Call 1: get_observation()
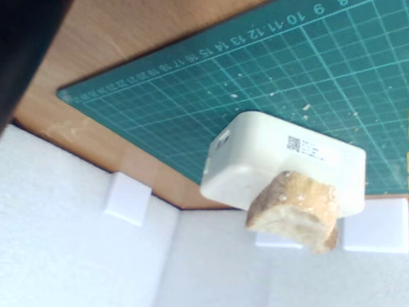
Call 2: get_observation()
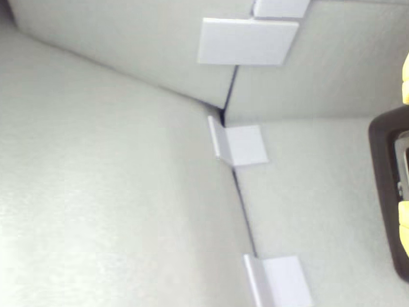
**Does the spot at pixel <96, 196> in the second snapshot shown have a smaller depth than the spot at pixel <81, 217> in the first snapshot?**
Yes.

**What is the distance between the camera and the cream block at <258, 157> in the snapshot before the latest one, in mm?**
Approximately 321 millimeters.

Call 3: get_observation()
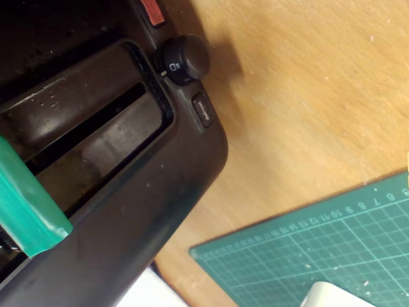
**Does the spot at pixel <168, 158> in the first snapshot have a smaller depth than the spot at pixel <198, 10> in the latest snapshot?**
No.

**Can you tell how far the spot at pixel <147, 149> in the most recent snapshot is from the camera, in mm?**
Approximately 254 millimeters.

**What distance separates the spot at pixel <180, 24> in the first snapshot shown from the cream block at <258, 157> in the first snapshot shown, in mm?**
Approximately 131 millimeters.

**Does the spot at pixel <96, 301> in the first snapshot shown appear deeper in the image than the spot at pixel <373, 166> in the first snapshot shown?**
Yes.

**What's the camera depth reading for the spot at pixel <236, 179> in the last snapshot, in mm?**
Approximately 412 millimeters.

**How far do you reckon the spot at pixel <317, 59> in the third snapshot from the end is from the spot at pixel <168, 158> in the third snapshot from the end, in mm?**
Approximately 273 millimeters.

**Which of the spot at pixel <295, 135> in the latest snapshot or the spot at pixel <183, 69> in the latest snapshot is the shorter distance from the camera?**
The spot at pixel <183, 69> in the latest snapshot.

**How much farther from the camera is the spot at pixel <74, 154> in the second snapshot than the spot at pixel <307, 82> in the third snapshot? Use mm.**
78 millimeters.

